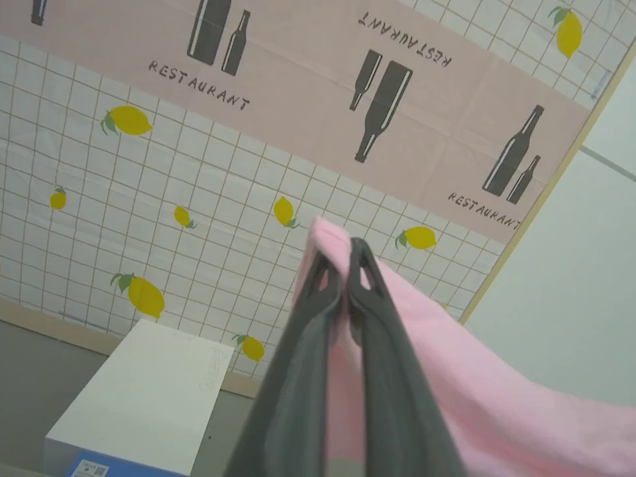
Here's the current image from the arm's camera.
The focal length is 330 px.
The lemon-patterned wall located at 107,199 is at a depth of 0.626 meters.
As the crow flies, the lemon-patterned wall located at 107,199 to the white box located at 140,397 is 0.370 meters.
Checking the spot at 75,64 against the spot at 143,298, the one with less depth is the spot at 75,64.
The spot at 523,224 sits 0.656 meters from the camera.
As for the spot at 92,303 and the spot at 328,40, the farther away is the spot at 92,303.
The distance of the spot at 42,180 from the spot at 92,303 is about 0.275 meters.
The white box located at 140,397 is at a depth of 0.582 meters.
The image puts the spot at 42,180 at a depth of 0.611 meters.
